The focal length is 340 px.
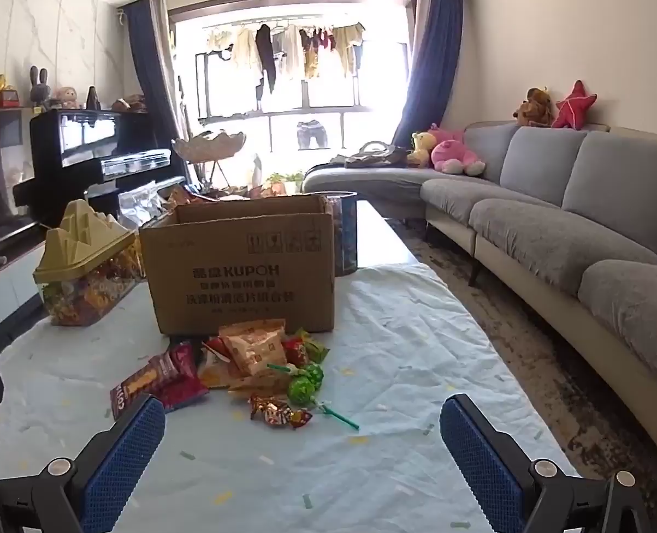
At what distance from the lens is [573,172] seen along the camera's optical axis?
4.338 ft

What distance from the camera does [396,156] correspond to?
2379mm

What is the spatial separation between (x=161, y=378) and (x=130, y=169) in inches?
79.18

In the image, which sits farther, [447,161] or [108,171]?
[447,161]

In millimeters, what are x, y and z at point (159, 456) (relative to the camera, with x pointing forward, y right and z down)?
(223, -141, 159)

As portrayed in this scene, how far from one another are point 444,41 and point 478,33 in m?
0.35

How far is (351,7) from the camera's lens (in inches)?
104.36

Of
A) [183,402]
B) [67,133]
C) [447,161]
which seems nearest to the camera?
[183,402]

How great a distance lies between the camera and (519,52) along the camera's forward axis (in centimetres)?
184.4

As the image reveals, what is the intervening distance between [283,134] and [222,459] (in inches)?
170.82

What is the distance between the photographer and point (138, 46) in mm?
2177

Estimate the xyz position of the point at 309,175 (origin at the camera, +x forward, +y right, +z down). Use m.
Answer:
(2.184, -0.117, -0.604)

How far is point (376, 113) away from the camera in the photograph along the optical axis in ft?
12.20

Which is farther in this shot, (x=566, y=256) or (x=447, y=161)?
(x=447, y=161)

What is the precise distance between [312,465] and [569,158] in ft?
6.16

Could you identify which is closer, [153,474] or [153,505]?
[153,505]

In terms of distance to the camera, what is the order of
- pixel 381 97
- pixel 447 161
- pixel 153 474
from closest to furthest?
pixel 153 474, pixel 447 161, pixel 381 97

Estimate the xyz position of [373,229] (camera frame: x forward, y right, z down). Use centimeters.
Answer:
(88.7, 12.1, -9.9)

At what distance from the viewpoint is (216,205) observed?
1.599 feet

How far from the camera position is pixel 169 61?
7.665ft

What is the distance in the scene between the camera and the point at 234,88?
147.53 inches

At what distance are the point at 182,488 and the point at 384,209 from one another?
205.0cm

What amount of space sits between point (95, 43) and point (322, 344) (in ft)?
10.18
